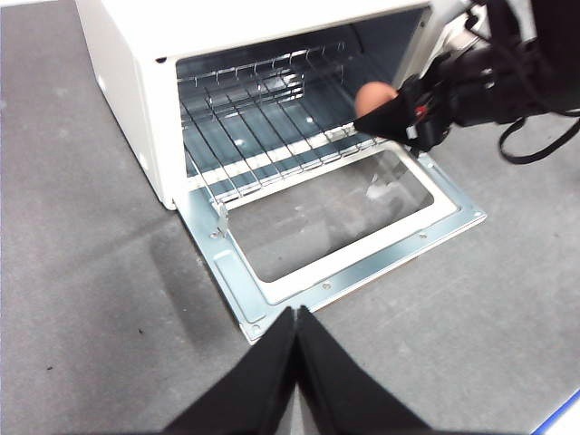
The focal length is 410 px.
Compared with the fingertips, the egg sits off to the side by 0.080 m right.
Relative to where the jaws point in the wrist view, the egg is 0.041 m up.
